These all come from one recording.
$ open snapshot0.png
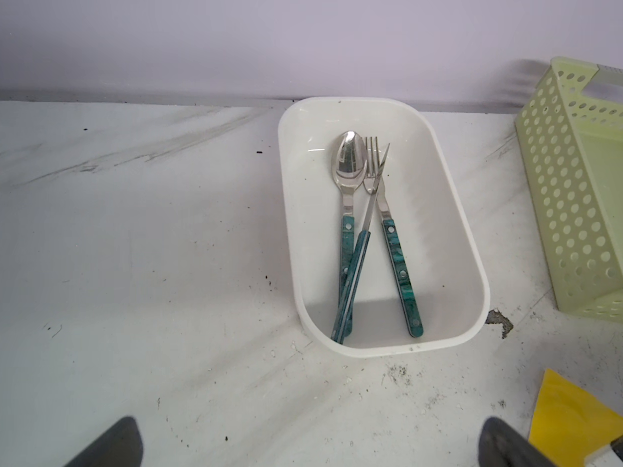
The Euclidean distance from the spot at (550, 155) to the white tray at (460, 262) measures 189 millimeters.
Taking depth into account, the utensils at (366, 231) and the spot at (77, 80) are 382 millimeters apart.
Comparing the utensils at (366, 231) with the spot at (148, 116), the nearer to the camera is the utensils at (366, 231).
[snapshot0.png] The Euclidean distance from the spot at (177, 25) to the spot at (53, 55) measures 145 millimeters.
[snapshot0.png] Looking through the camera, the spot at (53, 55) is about 385 millimeters away.
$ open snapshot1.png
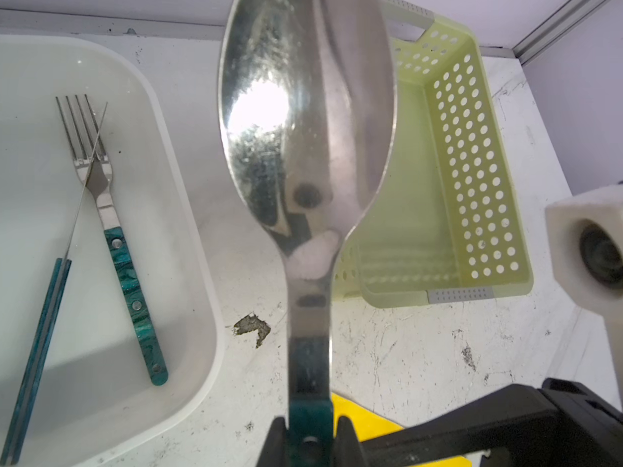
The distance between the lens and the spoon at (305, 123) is 86 millimeters.
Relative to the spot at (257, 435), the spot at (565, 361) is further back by 180 millimeters.
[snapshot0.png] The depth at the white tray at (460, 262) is 314 millimeters.
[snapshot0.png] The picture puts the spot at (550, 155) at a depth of 388 millimeters.
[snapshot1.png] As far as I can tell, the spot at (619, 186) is 95 millimeters from the camera.
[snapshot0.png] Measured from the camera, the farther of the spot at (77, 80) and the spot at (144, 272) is the spot at (77, 80).
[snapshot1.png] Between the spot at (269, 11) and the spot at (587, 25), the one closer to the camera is the spot at (269, 11).
